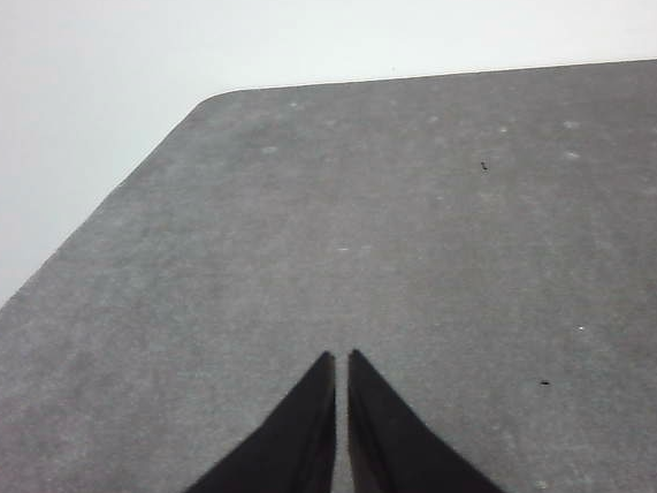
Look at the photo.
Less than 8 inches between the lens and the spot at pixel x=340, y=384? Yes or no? no
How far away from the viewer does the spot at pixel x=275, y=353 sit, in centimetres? ~29.3 centimetres
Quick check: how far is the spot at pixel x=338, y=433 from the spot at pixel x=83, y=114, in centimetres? ~68.6 centimetres
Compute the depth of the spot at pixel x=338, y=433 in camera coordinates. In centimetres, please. ~24.5 centimetres
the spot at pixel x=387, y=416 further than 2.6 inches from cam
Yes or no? yes
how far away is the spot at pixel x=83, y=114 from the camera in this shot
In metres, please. ~0.762 metres
